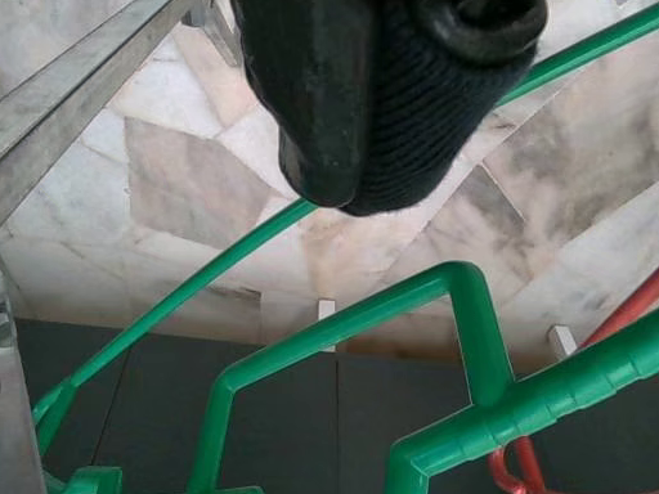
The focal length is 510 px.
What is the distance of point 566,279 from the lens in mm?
1133

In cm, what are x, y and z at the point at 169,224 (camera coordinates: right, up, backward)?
(-31.2, 4.4, -101.1)

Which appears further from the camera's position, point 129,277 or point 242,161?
point 129,277

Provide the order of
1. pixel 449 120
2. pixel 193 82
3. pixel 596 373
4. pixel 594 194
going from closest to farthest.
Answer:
pixel 449 120 < pixel 596 373 < pixel 193 82 < pixel 594 194

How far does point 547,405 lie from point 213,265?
171 millimetres

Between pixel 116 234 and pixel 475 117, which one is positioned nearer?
pixel 475 117

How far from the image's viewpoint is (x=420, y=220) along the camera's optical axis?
3.328ft

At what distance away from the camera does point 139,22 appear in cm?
28.0

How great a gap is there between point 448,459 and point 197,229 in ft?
3.107

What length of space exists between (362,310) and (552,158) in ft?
2.893

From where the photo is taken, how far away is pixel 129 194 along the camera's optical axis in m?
0.966

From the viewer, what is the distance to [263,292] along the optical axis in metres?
1.142

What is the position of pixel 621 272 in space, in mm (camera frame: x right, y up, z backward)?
(627, -54, -1120)

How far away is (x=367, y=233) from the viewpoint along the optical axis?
1035 millimetres

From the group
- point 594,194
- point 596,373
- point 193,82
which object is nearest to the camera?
point 596,373

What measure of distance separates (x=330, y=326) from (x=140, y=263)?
996 millimetres

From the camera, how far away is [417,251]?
107.1 cm

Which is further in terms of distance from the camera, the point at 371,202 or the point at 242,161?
the point at 242,161

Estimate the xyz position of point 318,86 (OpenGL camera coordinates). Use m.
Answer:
(-0.002, 0.024, -0.078)

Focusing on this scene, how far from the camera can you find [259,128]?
2.868 ft

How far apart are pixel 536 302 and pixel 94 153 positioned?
968 millimetres

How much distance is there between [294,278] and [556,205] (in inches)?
21.41

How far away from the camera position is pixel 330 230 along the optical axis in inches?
40.47
